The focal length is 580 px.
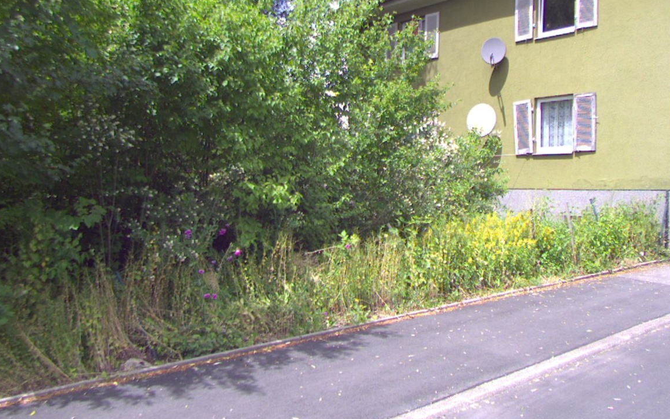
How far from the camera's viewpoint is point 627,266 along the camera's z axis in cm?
1044

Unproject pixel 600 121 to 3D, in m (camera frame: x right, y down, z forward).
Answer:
(5.96, -1.92, 13.29)

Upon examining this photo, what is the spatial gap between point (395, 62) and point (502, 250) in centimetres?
321

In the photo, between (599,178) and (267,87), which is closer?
(267,87)

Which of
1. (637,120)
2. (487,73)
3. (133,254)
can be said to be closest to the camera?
(133,254)

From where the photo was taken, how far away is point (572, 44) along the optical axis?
13708 millimetres

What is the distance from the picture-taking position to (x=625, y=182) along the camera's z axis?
1292cm

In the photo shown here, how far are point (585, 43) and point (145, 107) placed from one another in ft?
35.6

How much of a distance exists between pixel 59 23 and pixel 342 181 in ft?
15.2

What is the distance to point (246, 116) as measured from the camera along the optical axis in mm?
6574

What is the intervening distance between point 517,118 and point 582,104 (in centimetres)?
164

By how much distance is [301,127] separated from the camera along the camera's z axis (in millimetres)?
6868

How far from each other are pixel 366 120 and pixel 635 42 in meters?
7.59

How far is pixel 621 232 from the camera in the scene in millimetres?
11098

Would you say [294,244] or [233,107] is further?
[294,244]

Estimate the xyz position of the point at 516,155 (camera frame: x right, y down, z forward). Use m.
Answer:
(4.57, -1.32, 14.80)

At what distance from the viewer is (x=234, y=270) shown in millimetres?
6307

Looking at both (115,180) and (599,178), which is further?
(599,178)

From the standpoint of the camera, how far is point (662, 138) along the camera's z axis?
488 inches

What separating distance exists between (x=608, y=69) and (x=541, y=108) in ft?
5.84

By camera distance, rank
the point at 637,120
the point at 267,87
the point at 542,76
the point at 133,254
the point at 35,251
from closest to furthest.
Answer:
the point at 35,251
the point at 133,254
the point at 267,87
the point at 637,120
the point at 542,76

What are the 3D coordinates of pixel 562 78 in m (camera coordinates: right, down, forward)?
(5.38, -3.00, 13.92)

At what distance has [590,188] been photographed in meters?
13.5
